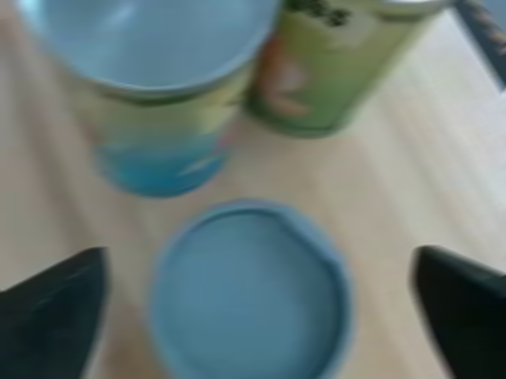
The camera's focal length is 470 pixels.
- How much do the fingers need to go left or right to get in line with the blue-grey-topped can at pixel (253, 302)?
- Left: 0.3 cm
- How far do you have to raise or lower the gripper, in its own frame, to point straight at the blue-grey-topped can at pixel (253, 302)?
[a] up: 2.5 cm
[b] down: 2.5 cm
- b
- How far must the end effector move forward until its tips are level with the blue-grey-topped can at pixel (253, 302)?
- 2.7 cm
